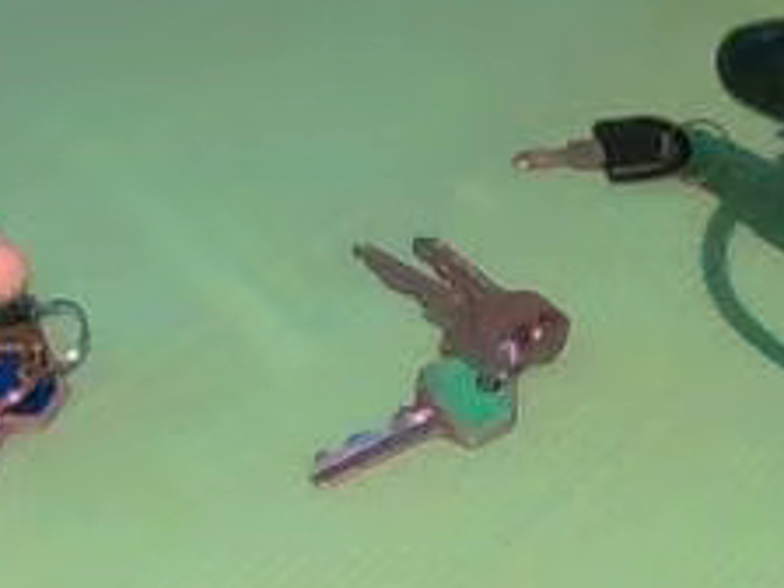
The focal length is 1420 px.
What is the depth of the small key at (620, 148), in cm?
36.0
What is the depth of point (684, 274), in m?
0.34
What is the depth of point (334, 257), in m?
0.35
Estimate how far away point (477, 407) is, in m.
0.31
